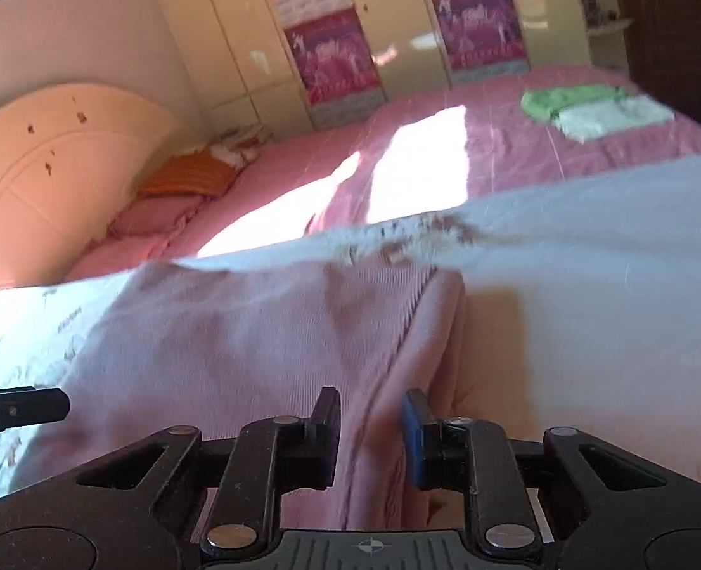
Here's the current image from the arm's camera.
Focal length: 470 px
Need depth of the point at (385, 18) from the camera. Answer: 2010 mm
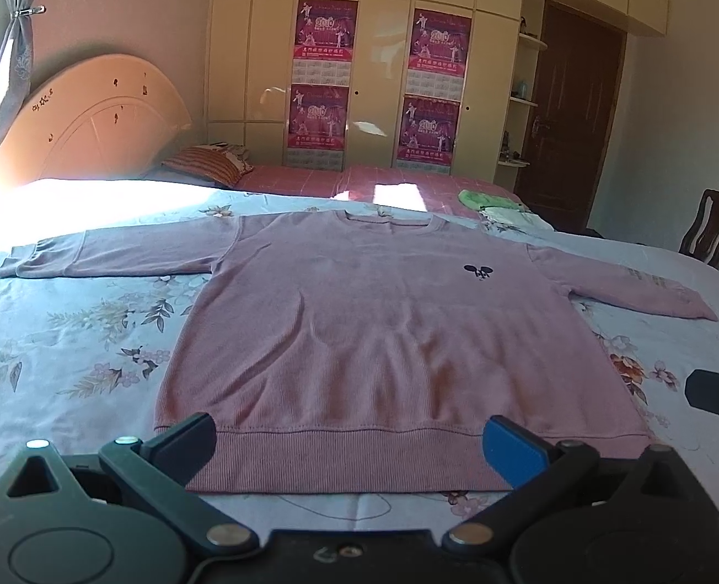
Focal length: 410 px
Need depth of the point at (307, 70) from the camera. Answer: 2382 mm
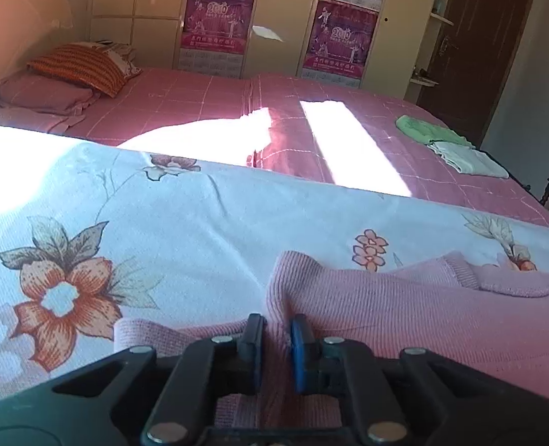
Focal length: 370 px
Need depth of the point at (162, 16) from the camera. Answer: 1821 mm
